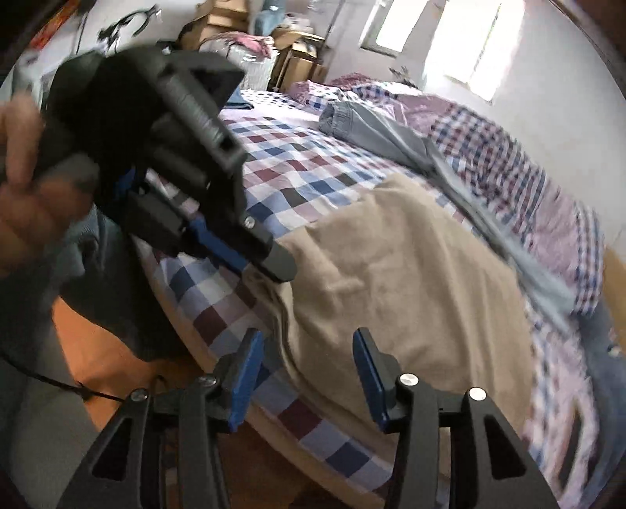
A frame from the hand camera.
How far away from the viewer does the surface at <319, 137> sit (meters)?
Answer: 0.460
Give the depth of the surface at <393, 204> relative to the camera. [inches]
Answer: 9.3
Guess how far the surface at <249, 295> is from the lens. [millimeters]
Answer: 187
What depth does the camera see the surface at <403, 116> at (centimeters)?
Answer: 75.5
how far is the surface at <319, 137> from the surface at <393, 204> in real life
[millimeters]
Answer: 319
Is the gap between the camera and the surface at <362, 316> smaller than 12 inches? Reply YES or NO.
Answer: YES
